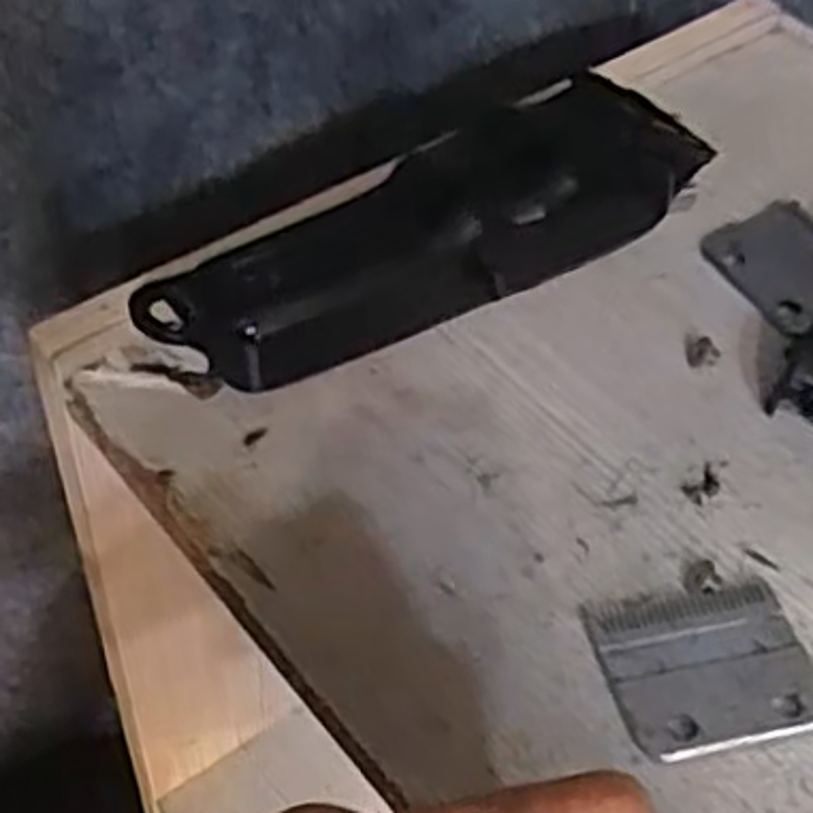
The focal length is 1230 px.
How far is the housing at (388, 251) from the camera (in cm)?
34.0
